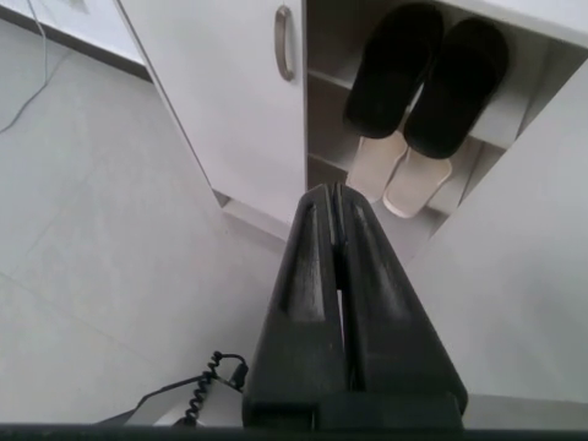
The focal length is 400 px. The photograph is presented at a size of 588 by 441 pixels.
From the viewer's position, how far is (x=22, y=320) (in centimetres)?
96.4

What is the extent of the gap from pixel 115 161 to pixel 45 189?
0.20 metres

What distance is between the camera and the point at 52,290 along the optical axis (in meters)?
0.98

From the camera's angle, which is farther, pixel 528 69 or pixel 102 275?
pixel 102 275

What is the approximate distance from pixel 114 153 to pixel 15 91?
418 millimetres

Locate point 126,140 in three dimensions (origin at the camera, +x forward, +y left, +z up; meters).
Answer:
(1.084, 0.450, 0.217)

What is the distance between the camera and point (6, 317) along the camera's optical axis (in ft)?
3.19

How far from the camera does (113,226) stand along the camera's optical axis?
100.7cm

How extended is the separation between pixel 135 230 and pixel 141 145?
0.791 ft

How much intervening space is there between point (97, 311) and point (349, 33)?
0.82 metres

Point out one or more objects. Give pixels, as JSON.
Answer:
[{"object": "white slippers", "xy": [402, 172]}, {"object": "black slippers", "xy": [452, 98]}, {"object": "open door", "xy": [551, 245]}]

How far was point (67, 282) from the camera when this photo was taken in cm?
97.9

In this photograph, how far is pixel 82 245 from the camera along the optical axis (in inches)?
39.46

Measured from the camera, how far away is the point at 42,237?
1.03m

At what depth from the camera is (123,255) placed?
3.207 feet

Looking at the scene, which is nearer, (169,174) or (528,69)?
(528,69)

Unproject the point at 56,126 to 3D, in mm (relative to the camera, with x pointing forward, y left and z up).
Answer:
(1136, 669, 265)

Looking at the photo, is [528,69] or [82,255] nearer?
[528,69]
